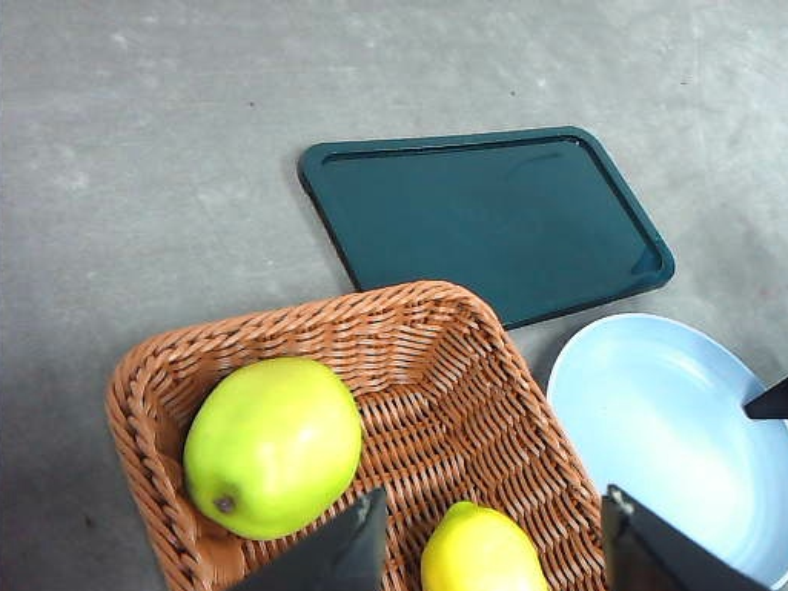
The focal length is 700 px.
How far away along the pointing direction is the flat dark tray at (484,214) from the gripper fingertips?
A) 71.9 cm
B) 23.2 cm
C) 40.9 cm
C
What lateral correction lines the TCP up with the flat dark tray at (484,214) in cm?
0.8 cm to the left
